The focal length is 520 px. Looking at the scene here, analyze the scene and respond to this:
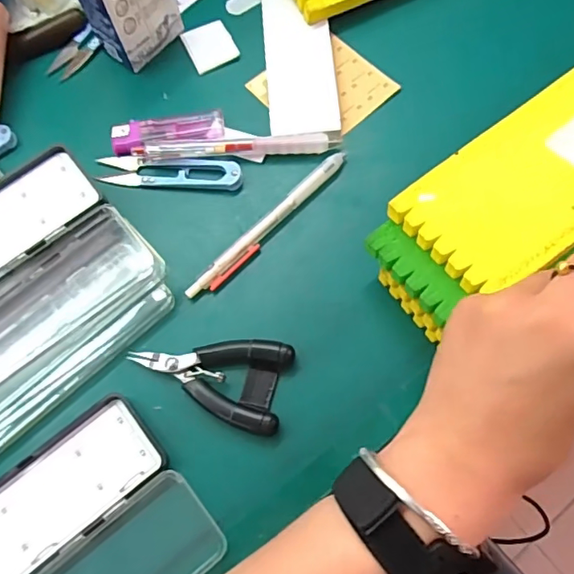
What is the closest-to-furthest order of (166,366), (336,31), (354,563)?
(354,563), (166,366), (336,31)

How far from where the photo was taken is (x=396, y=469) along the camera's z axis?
0.235 m

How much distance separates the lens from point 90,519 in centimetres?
27.9

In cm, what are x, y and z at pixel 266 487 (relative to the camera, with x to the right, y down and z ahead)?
(-1.1, 11.2, 28.4)

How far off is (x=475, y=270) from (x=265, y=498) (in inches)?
6.60

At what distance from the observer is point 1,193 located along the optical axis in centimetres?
33.0

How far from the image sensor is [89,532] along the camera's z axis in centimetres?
27.5

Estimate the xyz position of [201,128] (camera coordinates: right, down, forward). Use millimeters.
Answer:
(-60, -111, 370)

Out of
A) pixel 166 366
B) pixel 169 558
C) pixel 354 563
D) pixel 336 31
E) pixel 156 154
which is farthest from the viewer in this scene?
pixel 336 31

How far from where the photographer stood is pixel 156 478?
28.4 centimetres

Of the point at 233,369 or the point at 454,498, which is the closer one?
the point at 454,498

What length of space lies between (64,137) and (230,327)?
210 millimetres

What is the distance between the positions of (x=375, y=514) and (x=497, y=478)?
5.4 cm

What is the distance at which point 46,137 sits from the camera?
15.59 inches

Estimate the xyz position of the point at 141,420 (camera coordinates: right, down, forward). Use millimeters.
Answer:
(-85, 78, 299)

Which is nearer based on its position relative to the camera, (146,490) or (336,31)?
(146,490)

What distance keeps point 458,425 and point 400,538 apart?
5.4 centimetres

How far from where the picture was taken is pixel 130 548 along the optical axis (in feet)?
0.897

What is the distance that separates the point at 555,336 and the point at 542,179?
12.1 centimetres

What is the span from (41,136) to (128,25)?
0.105 m

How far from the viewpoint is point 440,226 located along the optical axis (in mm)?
284

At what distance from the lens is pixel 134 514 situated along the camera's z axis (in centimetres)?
27.9

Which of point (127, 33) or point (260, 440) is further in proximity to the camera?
point (127, 33)
